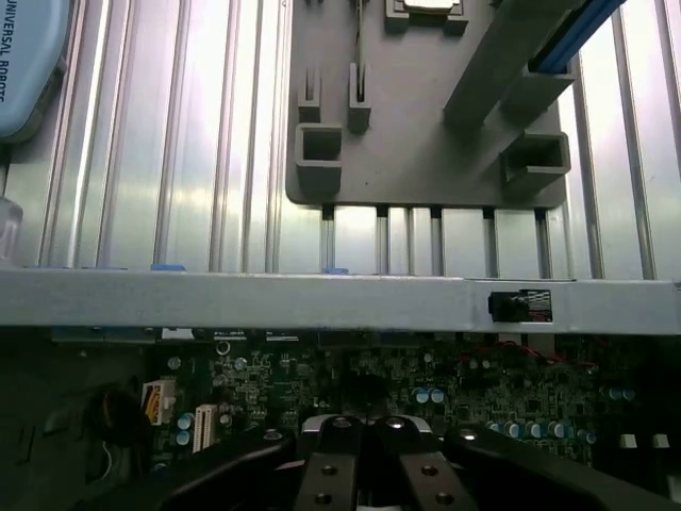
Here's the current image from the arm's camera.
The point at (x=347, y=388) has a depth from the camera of 26.3 centimeters.
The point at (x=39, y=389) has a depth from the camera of 16.5 centimeters.
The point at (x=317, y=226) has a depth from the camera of 30.5 centimeters.
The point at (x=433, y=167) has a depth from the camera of 31.2 centimeters.
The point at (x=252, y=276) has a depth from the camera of 12.3 centimeters.
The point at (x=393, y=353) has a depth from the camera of 27.0 centimeters.
